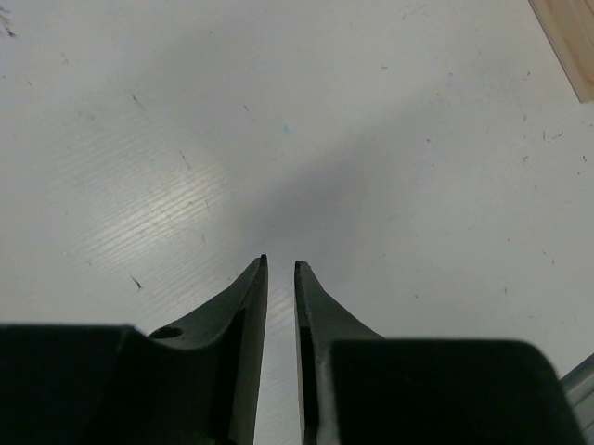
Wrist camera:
1. How far is it from pixel 433,116 over to pixel 201,373? Use mm. No need to be exact. Answer in JSON.
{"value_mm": 332}
2. What is the depth value of pixel 200,135? Use mm. No need to be exact. Answer in JSON.
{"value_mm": 292}
3. Depth comparison between pixel 88,387 and pixel 456,240: which is farther? Answer in JSON.
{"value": "pixel 456,240"}
4. Along the camera's viewing axis, how much farther is pixel 373,18 than pixel 201,373? Use mm. No need to be exact. Answer in JSON.
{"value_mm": 263}
5. how far apart pixel 200,135 and pixel 150,235
Use mm. No need to be exact. Answer in JSON.
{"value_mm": 89}
6. How far from the camera would you say pixel 433,116 is? Use mm. No need to be exact. Answer in JSON.
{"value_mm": 328}
7. How far is pixel 373,18 to pixel 88,387? Use mm. No need to be exact. Answer in JSON.
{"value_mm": 353}
8. Distance from camera to pixel 150,235: does it exceed 700 mm? Answer in JSON.
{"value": false}
